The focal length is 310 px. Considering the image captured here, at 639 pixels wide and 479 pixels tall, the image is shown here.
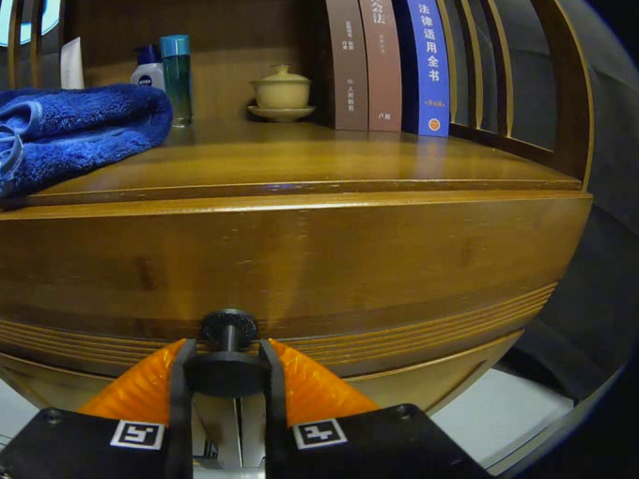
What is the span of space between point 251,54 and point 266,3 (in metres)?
0.106

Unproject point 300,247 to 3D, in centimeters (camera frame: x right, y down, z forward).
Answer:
(-0.7, 0.3, 11.6)

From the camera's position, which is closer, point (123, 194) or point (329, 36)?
point (123, 194)

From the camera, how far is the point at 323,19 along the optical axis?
0.250m

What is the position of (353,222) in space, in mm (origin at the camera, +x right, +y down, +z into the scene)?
(13, -7, 115)

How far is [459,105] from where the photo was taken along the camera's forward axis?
1.025 feet

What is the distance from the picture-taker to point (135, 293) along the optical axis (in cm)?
11.0

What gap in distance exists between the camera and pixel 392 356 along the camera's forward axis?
0.160 meters

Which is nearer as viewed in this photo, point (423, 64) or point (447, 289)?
point (447, 289)

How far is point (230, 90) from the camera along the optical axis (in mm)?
385

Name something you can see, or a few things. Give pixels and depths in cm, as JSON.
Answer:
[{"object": "folded blue towel", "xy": [45, 136], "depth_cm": 10.6}, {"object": "saucer", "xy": [282, 115], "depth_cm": 33.4}, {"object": "brown wooden drawer", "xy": [232, 269], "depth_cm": 11.4}, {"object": "small dark round knob", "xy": [228, 329], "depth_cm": 12.1}, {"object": "polished wooden bench", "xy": [336, 164], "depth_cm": 15.2}]

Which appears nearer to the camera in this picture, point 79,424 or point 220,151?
point 79,424

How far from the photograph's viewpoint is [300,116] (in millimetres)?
347

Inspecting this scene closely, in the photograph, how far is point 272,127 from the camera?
0.300 metres

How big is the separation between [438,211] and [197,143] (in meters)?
0.187

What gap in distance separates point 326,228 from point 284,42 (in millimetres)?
408

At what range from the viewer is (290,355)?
120 mm

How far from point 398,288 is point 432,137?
0.221 metres
